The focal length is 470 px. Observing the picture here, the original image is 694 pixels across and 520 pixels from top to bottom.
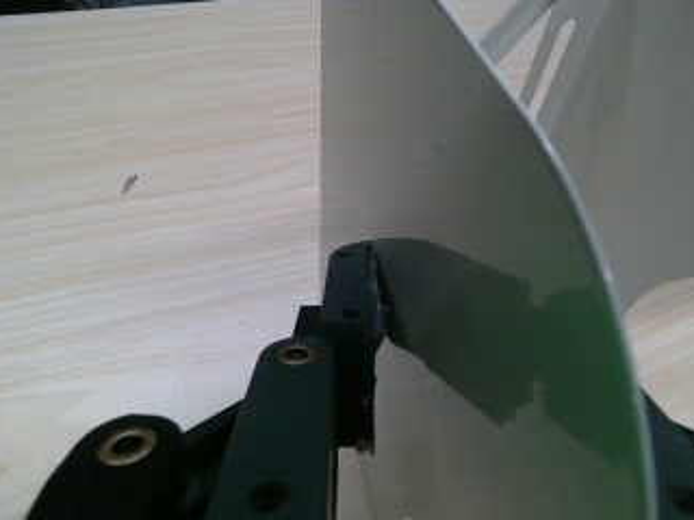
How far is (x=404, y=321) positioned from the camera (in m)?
0.091

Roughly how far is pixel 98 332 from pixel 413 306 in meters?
0.181

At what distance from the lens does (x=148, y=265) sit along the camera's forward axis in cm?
24.0

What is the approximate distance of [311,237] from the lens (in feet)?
0.840

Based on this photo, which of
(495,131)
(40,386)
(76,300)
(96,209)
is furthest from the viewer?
(96,209)

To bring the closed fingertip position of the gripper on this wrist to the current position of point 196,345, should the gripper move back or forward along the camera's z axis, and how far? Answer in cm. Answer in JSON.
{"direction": "forward", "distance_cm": 10.2}

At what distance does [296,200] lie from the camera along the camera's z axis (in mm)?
273

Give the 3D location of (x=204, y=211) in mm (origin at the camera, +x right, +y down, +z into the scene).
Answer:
(-78, -27, 264)

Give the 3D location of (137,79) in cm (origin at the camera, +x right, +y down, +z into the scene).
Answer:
(-14.8, -12.8, 33.8)

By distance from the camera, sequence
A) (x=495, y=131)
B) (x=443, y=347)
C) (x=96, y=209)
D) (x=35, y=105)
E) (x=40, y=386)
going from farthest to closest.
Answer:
(x=35, y=105), (x=96, y=209), (x=40, y=386), (x=443, y=347), (x=495, y=131)

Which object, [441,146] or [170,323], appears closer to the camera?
[441,146]

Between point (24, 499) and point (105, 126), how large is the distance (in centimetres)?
21.8

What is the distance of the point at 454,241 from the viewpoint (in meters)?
0.072

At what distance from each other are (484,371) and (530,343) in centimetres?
1.2

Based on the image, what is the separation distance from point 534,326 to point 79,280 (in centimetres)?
23.2

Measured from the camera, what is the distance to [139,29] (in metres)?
0.381

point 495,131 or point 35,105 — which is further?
point 35,105

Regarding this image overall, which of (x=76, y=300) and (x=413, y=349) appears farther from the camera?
(x=76, y=300)

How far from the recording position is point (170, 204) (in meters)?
0.266

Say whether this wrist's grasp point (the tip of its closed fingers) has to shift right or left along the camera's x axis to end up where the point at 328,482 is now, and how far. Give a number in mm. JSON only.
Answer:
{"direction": "left", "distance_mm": 17}

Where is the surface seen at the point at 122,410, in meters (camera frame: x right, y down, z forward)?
(-0.092, 0.062, 0.196)

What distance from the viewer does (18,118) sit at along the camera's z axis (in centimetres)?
30.7

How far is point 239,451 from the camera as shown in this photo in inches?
2.23

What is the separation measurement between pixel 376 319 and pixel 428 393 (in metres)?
0.017

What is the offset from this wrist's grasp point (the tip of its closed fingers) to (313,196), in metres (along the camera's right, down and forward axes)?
(-0.034, -0.045, 0.162)

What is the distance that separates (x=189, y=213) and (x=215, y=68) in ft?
0.480

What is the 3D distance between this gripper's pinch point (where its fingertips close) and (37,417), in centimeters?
16.9
